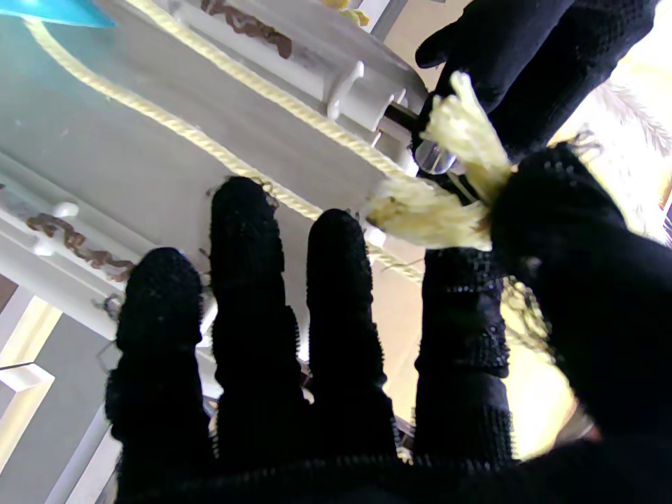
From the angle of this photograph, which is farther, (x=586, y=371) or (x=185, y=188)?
(x=185, y=188)

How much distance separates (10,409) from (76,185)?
371 mm

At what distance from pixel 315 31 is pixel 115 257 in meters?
0.120

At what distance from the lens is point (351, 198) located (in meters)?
0.159

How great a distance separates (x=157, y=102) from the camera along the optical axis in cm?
16.2

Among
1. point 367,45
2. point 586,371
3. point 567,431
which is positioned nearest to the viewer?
point 586,371

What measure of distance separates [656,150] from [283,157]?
466 millimetres

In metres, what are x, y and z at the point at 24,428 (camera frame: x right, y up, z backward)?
(-0.325, -0.184, -0.377)

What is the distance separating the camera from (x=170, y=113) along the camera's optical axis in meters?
0.161

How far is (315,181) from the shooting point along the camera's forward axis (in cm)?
16.0

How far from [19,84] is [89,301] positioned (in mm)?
102

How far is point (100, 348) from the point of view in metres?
0.394

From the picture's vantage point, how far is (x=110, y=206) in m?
0.161

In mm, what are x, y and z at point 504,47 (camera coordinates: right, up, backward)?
(51, 63, -120)

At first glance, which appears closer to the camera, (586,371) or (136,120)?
(586,371)

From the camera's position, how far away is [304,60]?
0.489 ft

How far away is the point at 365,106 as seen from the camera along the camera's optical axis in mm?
151
